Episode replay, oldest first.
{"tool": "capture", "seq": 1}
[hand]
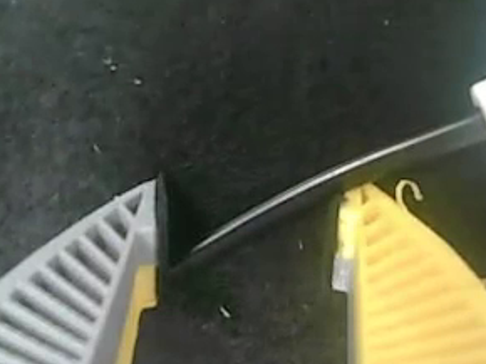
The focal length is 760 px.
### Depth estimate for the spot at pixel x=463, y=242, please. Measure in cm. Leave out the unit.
12.3

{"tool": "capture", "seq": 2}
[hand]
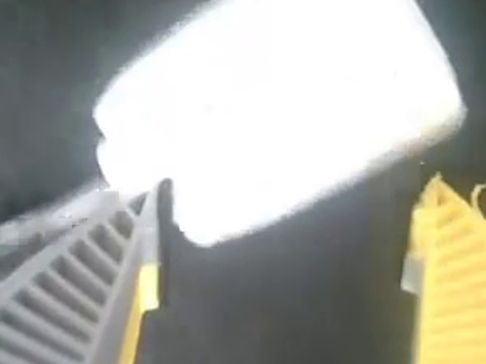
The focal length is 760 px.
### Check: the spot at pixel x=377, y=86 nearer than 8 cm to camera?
No

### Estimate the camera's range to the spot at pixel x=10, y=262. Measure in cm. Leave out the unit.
15.1

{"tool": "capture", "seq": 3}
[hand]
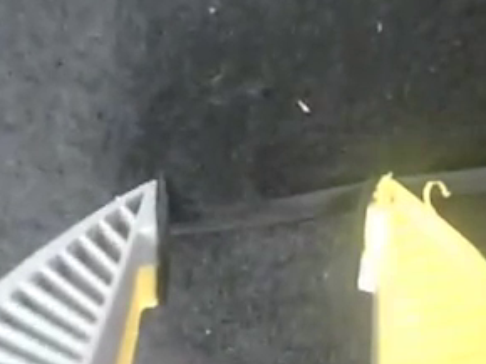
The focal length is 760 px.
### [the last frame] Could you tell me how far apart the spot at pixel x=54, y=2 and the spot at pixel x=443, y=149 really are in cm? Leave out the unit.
6.3

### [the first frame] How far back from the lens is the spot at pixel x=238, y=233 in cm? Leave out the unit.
11.9

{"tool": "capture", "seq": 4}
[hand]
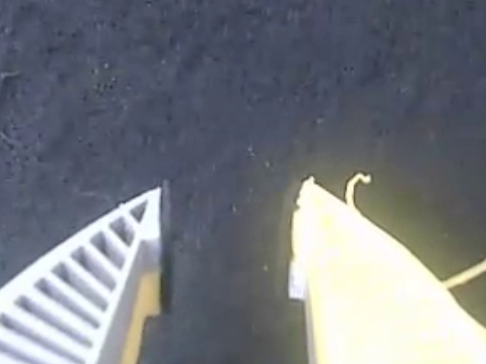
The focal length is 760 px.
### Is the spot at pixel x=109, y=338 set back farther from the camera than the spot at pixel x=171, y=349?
No

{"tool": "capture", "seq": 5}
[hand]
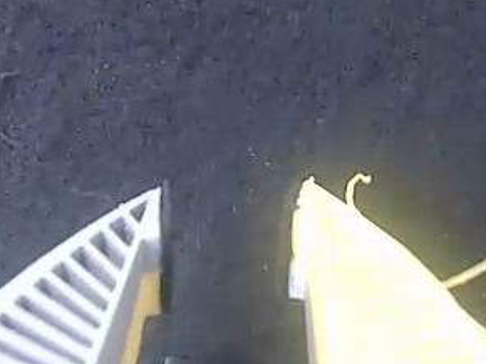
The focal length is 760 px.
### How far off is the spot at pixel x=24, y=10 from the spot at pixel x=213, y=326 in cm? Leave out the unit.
8.4

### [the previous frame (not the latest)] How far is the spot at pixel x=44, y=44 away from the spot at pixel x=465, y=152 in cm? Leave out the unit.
9.9

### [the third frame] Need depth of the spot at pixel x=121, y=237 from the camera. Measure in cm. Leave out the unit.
10.8

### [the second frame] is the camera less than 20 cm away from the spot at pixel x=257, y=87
Yes

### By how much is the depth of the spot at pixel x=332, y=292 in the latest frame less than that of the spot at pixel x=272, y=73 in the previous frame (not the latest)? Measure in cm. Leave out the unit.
6.8

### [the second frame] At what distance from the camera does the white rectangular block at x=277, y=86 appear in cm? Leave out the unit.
12.5

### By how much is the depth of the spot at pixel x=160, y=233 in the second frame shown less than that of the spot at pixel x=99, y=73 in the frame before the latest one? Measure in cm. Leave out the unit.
5.2

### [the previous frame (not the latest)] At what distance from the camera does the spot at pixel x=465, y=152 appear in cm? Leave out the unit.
17.1

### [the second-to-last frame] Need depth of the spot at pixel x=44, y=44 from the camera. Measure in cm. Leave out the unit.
17.4

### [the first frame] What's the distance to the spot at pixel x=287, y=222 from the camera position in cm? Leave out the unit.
12.0

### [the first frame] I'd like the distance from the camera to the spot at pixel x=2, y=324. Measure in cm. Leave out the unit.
9.4

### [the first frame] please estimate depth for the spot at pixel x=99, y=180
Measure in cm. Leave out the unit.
11.6

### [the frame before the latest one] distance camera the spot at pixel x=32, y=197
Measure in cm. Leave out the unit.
16.5

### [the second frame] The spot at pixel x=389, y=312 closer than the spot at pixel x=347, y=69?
No

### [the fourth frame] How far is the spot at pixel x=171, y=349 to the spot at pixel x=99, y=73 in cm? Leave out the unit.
6.3

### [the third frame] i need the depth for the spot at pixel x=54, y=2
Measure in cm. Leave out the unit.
10.7

